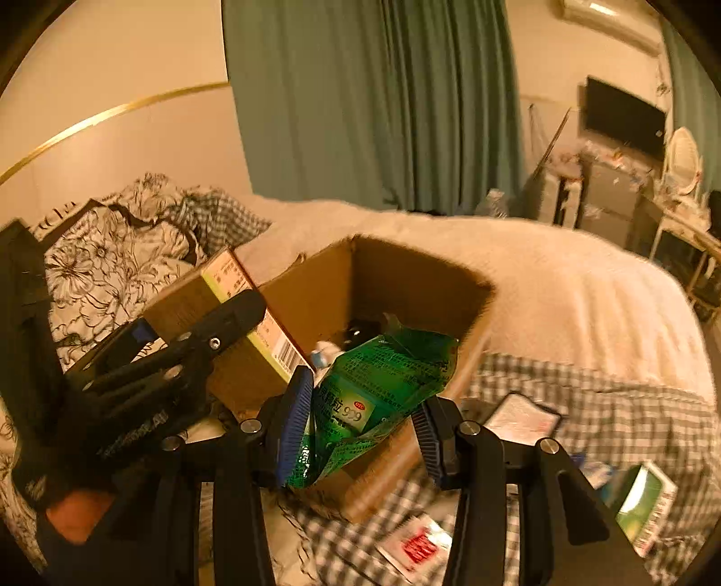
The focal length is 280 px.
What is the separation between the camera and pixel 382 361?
111 mm

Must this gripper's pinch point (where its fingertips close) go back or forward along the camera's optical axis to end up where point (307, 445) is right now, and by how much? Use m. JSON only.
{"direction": "back", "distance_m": 0.025}

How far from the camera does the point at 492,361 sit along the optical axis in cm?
36.0

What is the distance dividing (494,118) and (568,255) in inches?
74.20

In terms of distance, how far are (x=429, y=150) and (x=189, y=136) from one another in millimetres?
1993

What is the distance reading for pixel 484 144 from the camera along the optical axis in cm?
178.9

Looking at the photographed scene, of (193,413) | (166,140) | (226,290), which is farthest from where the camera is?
(166,140)

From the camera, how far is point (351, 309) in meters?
0.429

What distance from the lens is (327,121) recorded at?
1.264m

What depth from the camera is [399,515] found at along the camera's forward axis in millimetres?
234

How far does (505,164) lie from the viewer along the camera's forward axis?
1.763m

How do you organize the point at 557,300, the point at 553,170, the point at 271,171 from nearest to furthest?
the point at 557,300 → the point at 271,171 → the point at 553,170

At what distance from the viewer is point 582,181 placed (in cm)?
121.7

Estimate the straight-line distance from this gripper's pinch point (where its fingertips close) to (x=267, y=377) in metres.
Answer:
0.058

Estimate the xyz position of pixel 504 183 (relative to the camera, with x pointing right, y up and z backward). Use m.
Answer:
(1.152, 0.948, -1.850)

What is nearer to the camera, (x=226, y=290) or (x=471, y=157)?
(x=226, y=290)

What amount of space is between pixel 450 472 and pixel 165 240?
552 millimetres

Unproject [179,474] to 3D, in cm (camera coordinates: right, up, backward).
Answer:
(-4.9, -4.7, -5.3)

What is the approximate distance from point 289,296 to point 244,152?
2.892 ft

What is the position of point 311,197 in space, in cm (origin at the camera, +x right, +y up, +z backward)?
(-25.2, 54.4, -135.2)

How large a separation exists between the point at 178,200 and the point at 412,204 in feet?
7.280

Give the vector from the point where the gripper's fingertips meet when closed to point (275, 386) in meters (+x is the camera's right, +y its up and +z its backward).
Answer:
(-0.051, -0.012, -0.023)

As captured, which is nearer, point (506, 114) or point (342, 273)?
point (342, 273)

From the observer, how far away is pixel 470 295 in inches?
12.11

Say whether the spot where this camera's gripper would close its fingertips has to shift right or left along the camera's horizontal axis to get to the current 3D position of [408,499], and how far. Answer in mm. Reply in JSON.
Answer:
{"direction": "right", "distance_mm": 53}

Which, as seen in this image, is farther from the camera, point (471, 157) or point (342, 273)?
point (471, 157)

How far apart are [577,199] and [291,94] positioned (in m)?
1.734
